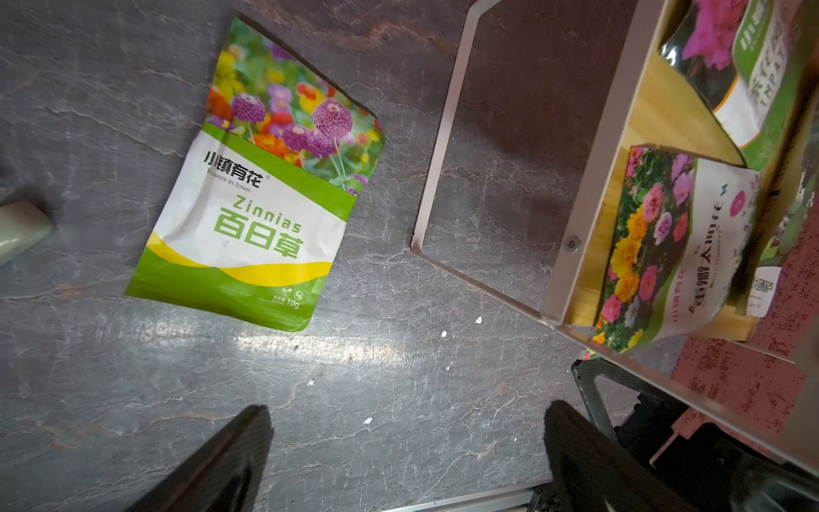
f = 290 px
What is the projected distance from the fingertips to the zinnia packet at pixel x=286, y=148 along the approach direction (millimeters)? The remaining forward travel before the fingers are even with the zinnia packet at pixel x=286, y=148 is 150 millimetres.
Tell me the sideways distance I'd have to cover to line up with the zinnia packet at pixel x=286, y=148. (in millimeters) Compared with the fingertips, the zinnia packet at pixel x=286, y=148 sits off to the side by 85 millimetres to the left.
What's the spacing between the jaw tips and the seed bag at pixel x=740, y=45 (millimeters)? The gap from the gripper tips to the seed bag at pixel x=740, y=45 is around 214 millimetres.
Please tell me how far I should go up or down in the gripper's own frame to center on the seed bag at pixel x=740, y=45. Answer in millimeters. The gripper's vertical error to the seed bag at pixel x=740, y=45, expressed in its own frame, is 109 millimetres up.
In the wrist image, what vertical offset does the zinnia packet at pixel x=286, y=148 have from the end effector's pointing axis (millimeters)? To line the gripper up with the zinnia packet at pixel x=286, y=148 in its own frame, it must move 59 millimetres up.
